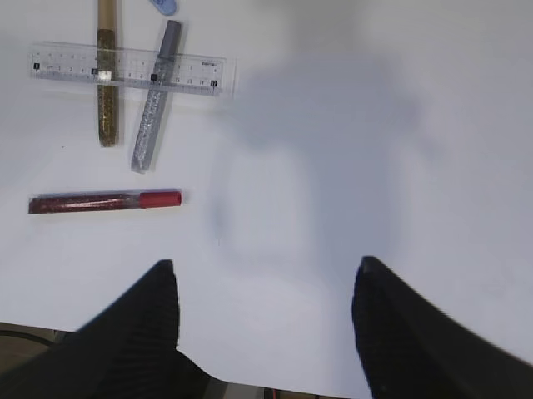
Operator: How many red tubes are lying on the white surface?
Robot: There is one red tube.
Operator: Determine the left-right offset of the ruler seen at (126, 68) from the fingertips. Report lengths in millimetres. Use a full sentence.
Robot: For the fingers to line up with the ruler seen at (126, 68), the hand should shift 113 mm left.
Operator: Tool tip moves 160 mm along its heading. Still short of the red glue seen at (104, 202) afterwards? Yes or no?
Robot: yes
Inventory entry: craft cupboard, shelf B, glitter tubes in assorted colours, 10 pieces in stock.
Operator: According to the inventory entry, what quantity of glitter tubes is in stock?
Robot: 10 pieces
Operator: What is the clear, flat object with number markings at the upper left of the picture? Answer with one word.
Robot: Ruler
Operator: How far left or right of the fingertips is the red glue seen at (104, 202)? Report lengths in millimetres. Use a full sentence.
Robot: The left/right displacement of the red glue seen at (104, 202) relative to the tool tip is 132 mm left.
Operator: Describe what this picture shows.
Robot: A clear ruler lies across a brown and a silver glittery tube on a white surface, with a red tube below them, part of a blue object at the top edge, and two dark gripper fingers at the bottom.
